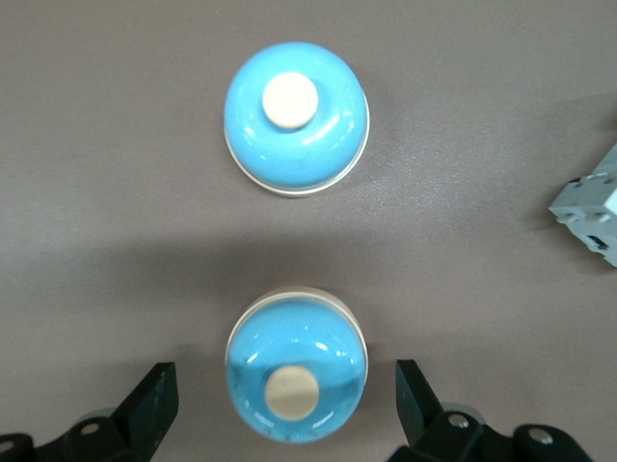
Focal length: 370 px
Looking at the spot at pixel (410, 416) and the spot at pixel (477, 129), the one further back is the spot at pixel (477, 129).
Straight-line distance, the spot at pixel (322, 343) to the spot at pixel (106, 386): 11.3cm.
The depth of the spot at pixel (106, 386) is 17.7cm.
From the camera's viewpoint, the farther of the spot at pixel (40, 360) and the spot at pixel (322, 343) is the spot at pixel (40, 360).
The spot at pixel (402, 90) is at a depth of 17.0cm.
